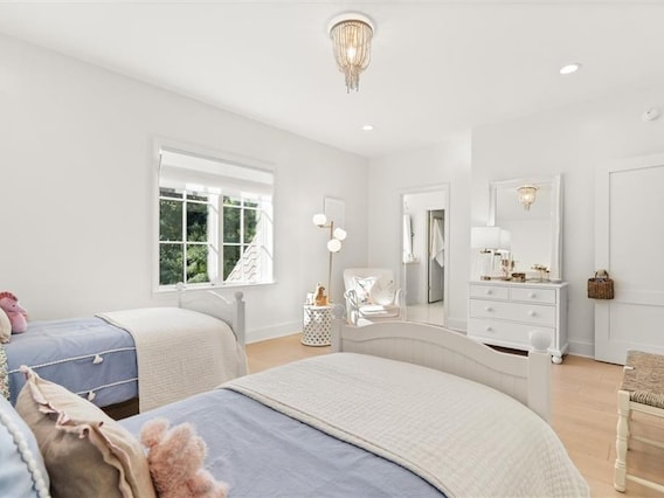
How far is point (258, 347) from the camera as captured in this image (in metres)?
4.03

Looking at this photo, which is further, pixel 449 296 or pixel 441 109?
pixel 449 296

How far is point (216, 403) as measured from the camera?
1.24 metres

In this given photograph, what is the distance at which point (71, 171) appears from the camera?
9.74ft

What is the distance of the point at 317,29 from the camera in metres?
2.48

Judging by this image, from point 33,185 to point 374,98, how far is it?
3.02 meters

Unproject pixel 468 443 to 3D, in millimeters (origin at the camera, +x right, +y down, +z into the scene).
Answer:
(366, 522, 932)

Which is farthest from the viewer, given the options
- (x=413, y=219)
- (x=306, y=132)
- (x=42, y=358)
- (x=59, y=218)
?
(x=413, y=219)

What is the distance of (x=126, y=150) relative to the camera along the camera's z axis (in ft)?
10.7

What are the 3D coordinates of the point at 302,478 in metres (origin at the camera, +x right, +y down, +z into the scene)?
(-0.07, 0.54, 0.84)

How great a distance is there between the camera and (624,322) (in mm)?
3304

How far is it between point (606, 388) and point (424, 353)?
2.23m

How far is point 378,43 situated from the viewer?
262 cm

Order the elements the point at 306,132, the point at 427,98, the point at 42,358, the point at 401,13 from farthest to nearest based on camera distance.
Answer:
the point at 306,132 → the point at 427,98 → the point at 401,13 → the point at 42,358

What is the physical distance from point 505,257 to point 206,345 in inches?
134

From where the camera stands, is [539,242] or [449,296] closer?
[539,242]

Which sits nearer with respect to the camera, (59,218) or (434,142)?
(59,218)

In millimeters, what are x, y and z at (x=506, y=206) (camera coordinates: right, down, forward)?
(2101, -512, 4149)

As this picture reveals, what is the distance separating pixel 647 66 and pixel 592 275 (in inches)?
76.9

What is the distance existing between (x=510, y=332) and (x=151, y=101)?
4.28 metres

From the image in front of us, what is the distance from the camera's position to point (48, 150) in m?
2.86

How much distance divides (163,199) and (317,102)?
1850 mm

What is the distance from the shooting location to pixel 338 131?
458 centimetres
